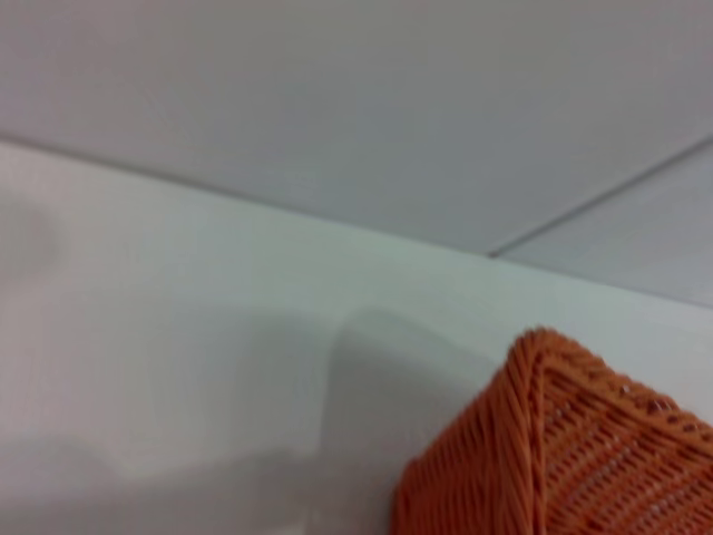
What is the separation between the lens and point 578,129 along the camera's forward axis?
0.304 meters

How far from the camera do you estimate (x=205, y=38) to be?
0.229 metres

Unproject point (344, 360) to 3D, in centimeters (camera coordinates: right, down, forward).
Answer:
(-0.2, 4.4, 32.7)

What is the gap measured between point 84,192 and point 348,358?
0.461 feet

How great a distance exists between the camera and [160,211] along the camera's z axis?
0.299 metres

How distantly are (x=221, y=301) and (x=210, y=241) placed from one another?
29mm

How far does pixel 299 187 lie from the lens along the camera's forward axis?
1.054 ft

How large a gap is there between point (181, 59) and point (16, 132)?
0.262 ft

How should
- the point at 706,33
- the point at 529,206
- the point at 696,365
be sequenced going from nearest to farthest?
1. the point at 706,33
2. the point at 529,206
3. the point at 696,365

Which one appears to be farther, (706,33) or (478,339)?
(478,339)

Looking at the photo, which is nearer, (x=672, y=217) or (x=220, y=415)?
(x=220, y=415)

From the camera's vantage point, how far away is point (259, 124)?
0.273 meters

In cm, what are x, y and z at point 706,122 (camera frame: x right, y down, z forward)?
(16.0, -6.7, 30.7)

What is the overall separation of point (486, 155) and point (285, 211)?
0.332ft

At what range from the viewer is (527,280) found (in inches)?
17.39

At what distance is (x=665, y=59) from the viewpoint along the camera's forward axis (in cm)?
26.5

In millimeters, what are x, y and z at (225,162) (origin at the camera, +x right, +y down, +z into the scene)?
(-53, -47, 295)

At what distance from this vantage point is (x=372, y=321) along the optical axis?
35.0 cm

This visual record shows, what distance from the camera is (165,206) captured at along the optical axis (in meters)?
0.301

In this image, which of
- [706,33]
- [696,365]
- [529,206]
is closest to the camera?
[706,33]

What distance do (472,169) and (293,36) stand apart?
4.91 inches

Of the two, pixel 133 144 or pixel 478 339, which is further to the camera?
pixel 478 339

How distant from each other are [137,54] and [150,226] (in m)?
0.082
